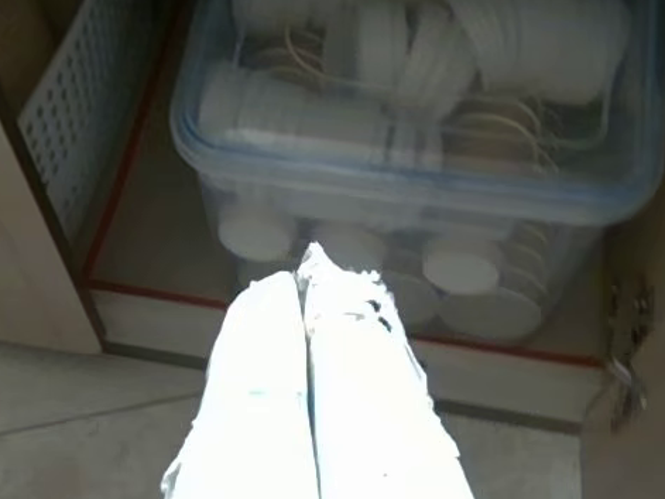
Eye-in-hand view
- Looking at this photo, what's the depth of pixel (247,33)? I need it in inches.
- approximately 26.4 inches
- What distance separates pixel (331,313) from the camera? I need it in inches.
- approximately 4.5 inches
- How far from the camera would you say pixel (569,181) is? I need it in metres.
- approximately 0.563 metres
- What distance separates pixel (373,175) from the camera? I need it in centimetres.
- approximately 57.0 centimetres
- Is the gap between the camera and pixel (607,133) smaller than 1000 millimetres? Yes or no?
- yes
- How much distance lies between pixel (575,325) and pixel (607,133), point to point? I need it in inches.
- approximately 6.8 inches
